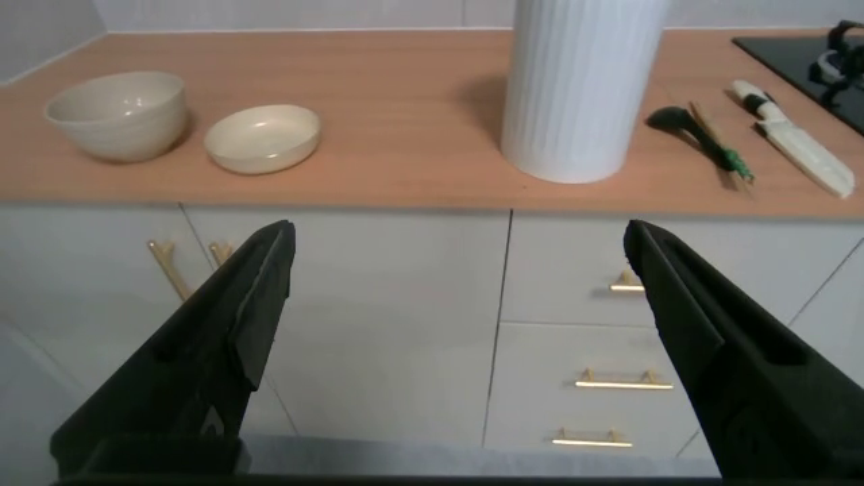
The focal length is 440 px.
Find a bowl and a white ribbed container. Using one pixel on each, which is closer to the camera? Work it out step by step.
Bowl: pixel (259, 141), depth ≈ 52.6 cm
White ribbed container: pixel (586, 41), depth ≈ 35.6 cm
Compare the depths: 35.6 < 52.6
Closer to the camera: white ribbed container
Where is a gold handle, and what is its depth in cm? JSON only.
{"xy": [164, 250], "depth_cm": 52.2}
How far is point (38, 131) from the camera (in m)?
0.566
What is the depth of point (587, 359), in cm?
62.0
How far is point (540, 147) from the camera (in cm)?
42.5
